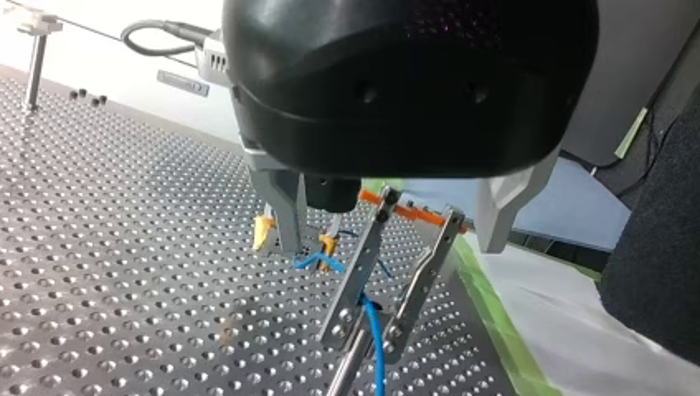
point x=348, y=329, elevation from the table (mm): 111
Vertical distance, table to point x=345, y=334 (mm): 109
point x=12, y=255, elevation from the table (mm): 0
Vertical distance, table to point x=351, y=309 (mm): 119
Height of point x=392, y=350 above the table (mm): 109
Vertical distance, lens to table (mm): 203
